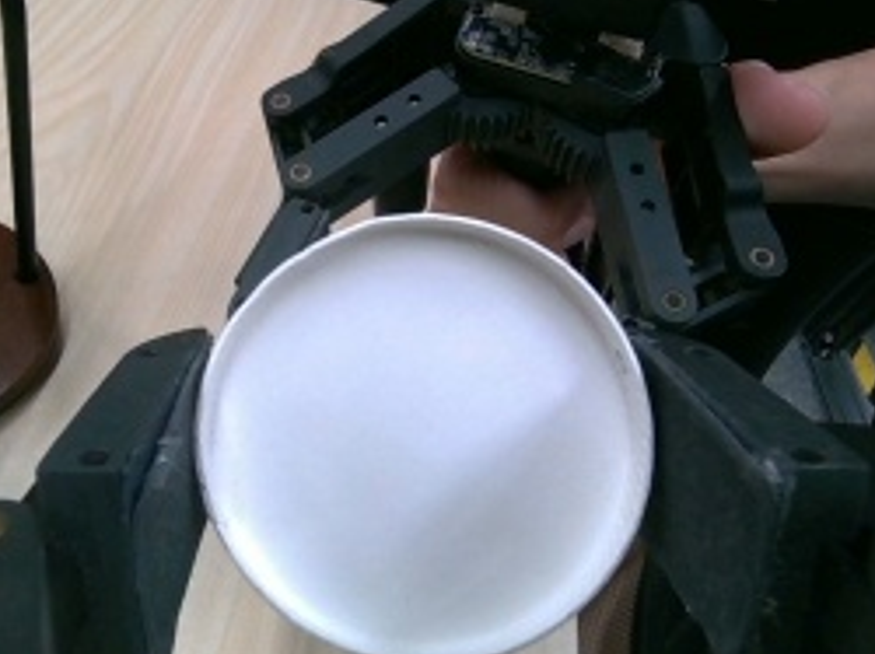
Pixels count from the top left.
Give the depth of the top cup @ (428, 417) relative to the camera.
~0.087 metres.
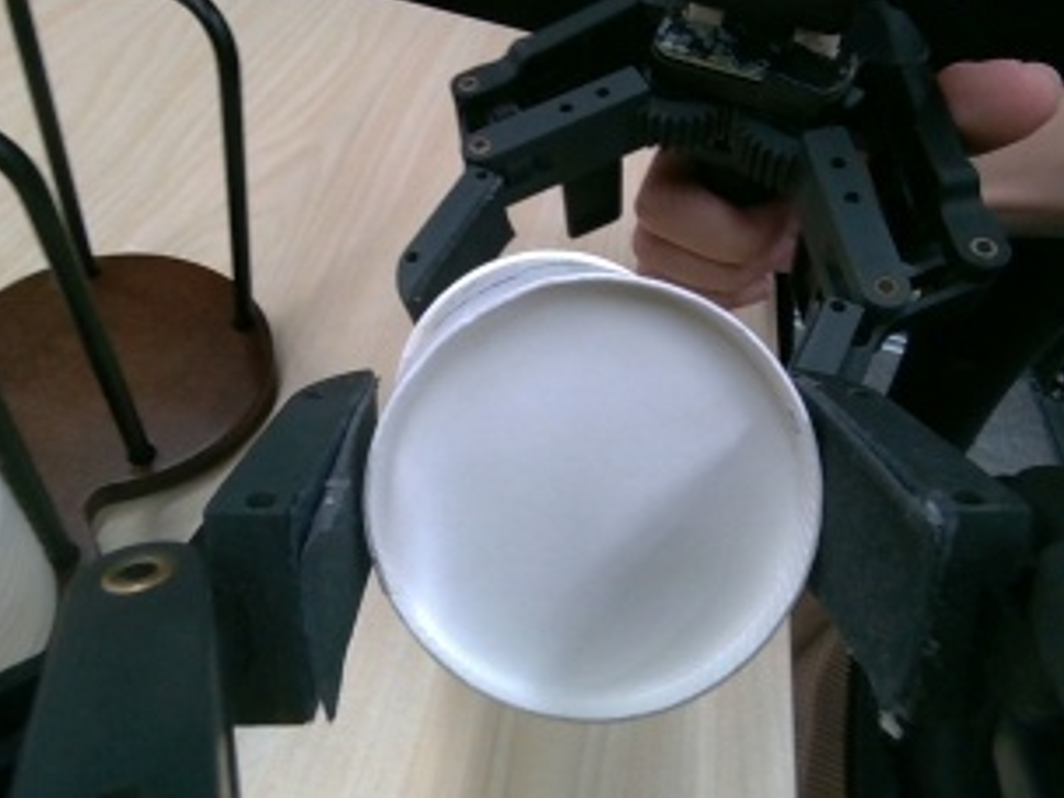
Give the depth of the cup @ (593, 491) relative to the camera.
~0.087 metres.
